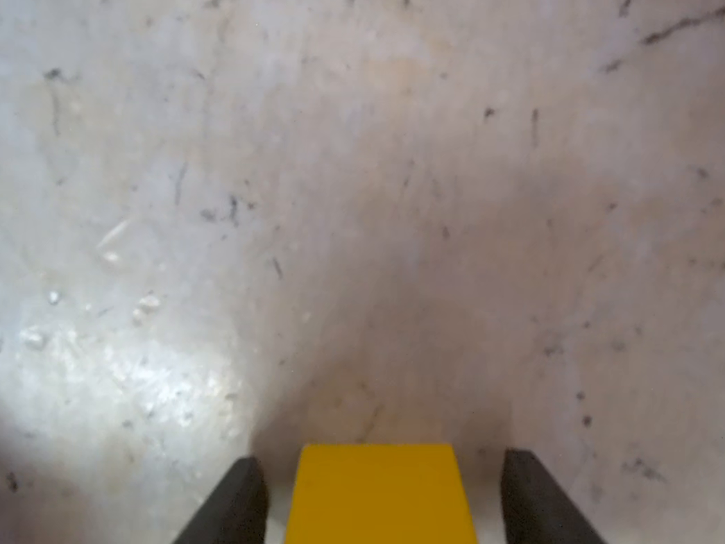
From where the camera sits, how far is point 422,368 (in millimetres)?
98

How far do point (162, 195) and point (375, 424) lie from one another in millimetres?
60

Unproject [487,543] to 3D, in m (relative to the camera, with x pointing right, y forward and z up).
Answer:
(0.028, 0.108, -0.056)

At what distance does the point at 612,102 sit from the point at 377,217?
0.05m

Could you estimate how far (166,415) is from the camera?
3.94 inches

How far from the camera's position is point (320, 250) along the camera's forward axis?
92 millimetres

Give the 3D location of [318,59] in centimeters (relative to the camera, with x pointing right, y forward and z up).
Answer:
(-0.8, 8.3, 3.7)

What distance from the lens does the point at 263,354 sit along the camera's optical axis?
9.7 centimetres

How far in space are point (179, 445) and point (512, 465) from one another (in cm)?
6.8

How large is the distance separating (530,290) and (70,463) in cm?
10.1

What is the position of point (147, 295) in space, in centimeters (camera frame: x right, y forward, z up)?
(-4.2, 9.4, -0.4)

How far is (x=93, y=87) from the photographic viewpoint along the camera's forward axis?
0.274 ft

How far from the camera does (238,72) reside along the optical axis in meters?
0.08

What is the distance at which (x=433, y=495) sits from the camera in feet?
0.28

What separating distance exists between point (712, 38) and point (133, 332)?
0.405 ft

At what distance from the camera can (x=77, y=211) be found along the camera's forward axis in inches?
3.52

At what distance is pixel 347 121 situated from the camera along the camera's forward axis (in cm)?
8.5
